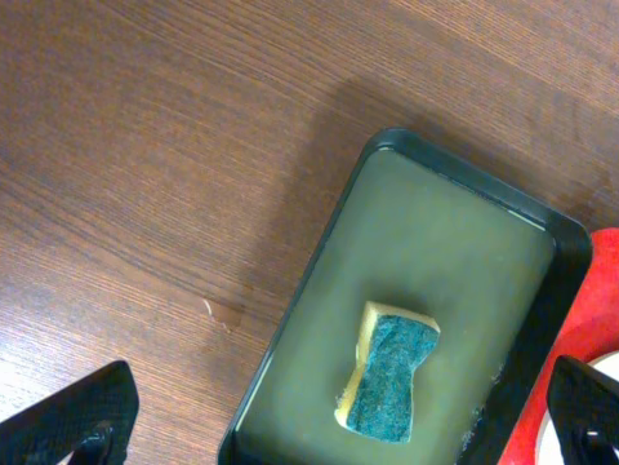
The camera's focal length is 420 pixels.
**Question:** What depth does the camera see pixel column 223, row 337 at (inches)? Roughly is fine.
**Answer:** 13 in from the camera.

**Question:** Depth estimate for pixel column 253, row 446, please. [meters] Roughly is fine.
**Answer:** I'd say 0.32 m.

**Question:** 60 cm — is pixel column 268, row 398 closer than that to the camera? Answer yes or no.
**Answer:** Yes

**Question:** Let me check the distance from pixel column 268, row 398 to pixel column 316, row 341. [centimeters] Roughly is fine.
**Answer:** Around 6 cm, point to point.

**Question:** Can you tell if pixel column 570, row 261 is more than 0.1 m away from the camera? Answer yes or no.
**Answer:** Yes

